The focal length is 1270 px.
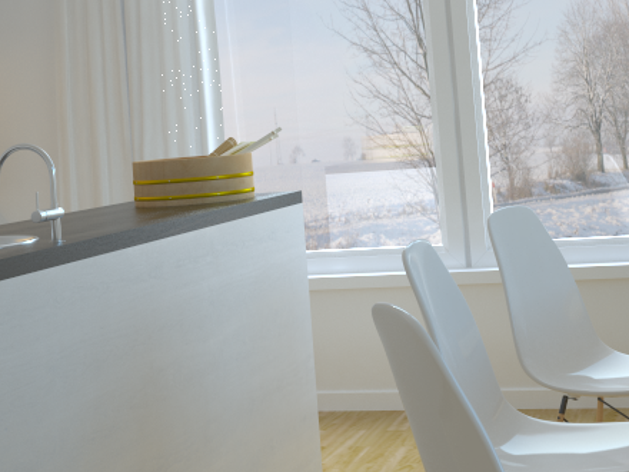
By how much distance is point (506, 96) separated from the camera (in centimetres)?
504

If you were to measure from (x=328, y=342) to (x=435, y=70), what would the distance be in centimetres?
119

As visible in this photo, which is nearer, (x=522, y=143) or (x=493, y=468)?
(x=493, y=468)

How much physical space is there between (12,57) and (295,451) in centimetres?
250

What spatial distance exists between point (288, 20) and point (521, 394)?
1783 mm

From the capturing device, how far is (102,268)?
2805mm

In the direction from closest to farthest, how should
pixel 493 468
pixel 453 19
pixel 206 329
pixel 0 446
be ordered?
pixel 493 468 < pixel 0 446 < pixel 206 329 < pixel 453 19

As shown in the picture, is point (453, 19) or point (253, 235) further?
point (453, 19)

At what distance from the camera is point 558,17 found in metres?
4.95

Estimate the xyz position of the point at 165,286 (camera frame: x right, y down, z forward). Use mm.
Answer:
(-361, 119, 3118)

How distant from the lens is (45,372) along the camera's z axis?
2564 millimetres

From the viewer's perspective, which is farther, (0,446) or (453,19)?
(453,19)

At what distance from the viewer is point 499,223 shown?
11.0 ft

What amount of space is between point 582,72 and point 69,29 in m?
2.19

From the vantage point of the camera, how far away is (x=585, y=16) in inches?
193

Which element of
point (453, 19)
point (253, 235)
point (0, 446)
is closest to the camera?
point (0, 446)

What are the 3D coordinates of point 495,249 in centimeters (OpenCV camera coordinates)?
(46, 3, 328)

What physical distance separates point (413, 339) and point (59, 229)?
1.27 meters

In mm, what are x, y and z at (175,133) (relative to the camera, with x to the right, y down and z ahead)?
(-581, -426, 5279)

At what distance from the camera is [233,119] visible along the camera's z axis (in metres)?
5.40

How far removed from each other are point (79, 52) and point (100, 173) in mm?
536

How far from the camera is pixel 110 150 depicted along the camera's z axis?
5384 millimetres

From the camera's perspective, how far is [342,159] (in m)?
5.27
